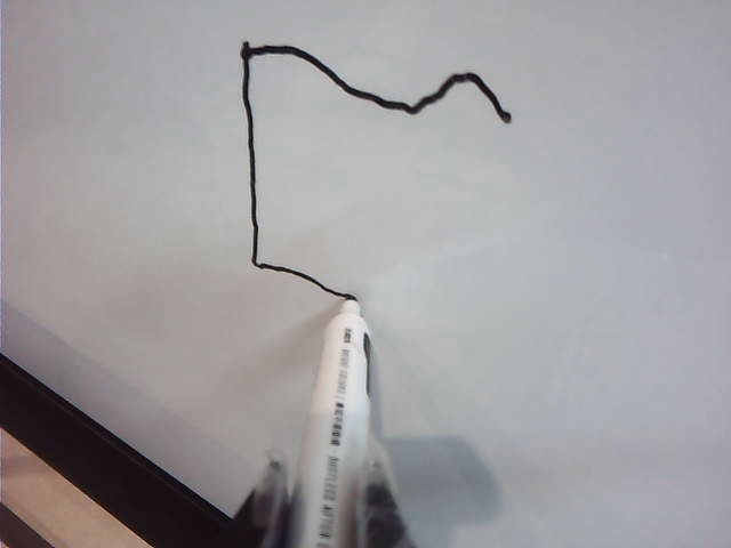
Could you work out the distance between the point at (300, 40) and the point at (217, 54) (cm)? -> 3.4
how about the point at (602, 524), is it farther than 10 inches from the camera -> No.
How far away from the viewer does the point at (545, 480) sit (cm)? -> 17.3
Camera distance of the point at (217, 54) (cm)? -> 16.9
